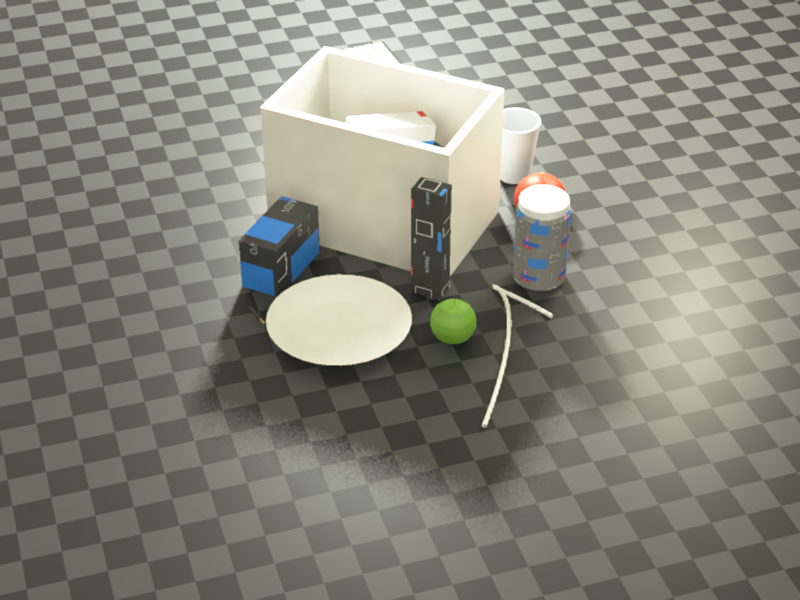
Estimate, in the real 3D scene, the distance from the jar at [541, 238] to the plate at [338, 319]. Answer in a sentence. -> The Euclidean distance from the jar at [541, 238] to the plate at [338, 319] measures 0.31 metres.
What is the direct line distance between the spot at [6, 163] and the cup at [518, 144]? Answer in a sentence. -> The estimated distance from the cup at [518, 144] to the spot at [6, 163] is 0.84 metres.
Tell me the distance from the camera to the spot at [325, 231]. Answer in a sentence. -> Measured from the camera, the spot at [325, 231] is 2.40 metres away.
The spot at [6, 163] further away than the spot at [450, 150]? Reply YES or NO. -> YES.
